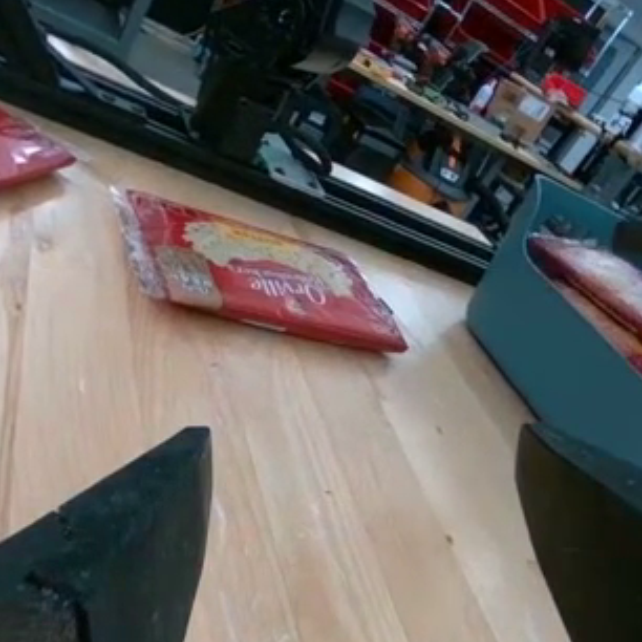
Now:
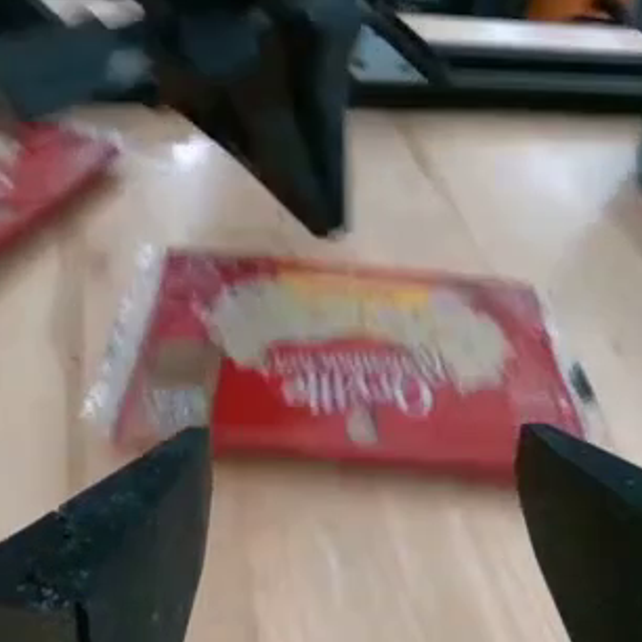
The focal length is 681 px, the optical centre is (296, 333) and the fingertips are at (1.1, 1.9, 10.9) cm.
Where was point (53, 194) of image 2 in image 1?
[14, 172]
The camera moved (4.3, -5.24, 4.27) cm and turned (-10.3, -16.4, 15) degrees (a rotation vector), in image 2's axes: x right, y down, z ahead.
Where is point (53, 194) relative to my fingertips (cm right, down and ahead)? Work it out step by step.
Match in image 1: (14, 172)
Lens distortion: small
With the camera's turn undone = (14, 172) rotated by (10.3, 16.4, -15) degrees = (168, 109)
Disparity in x = 168 - 53 = 115 px
Pixels from centre = 168 - 296 = -128 px
Depth = (focal length * move right - pixels from centre * move ahead) / disparity = (681 * 4.3 - (-128) * 4.27) / 115 = (2928.3 - (-546.56)) / 115 = 3474.86 / 115 = 30.2 cm
Right of the camera = (x - centre x) * depth / focal length = (53 - 296) * 30.2 / 681 = -10.8 cm
Down from the camera = (y - centre y) * depth / focal length = (194 - 333) * 30.2 / 681 = -6.2 cm
Offset = (right, down, depth) - fingertips = (-10.8, -6.2, 30.2) - (1.1, 1.9, 10.9) = (-11.9, -8.1, 19.3) cm
Between the fingers? no
